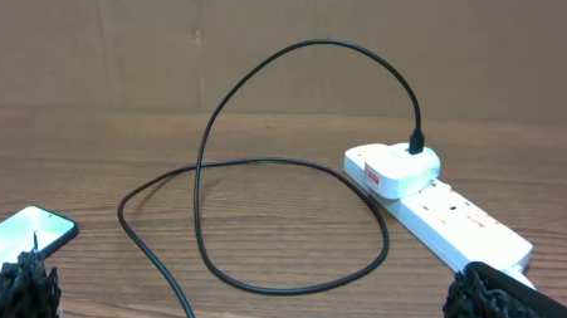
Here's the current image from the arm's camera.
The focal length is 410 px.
Q1. From this vantage point, how far off is the socket seen at (455, 220) in cm? Return JSON.
A1. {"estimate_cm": 37}

Q2. Need the farther of the spot at pixel (96, 131) and the spot at pixel (279, 169) from the camera. Return JSON.
A2. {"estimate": "spot at pixel (96, 131)"}

Q3. I need to know which of the spot at pixel (249, 116) and the spot at pixel (146, 273) is farther from the camera. Return JSON.
A3. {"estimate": "spot at pixel (249, 116)"}

Q4. How far is the spot at pixel (272, 155) from me, looking through this camera in cm? Return JSON.
A4. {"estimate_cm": 52}

Q5. Guess how far the spot at pixel (186, 279) is from the lens. In cm, please. Return JSON.
A5. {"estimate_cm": 34}

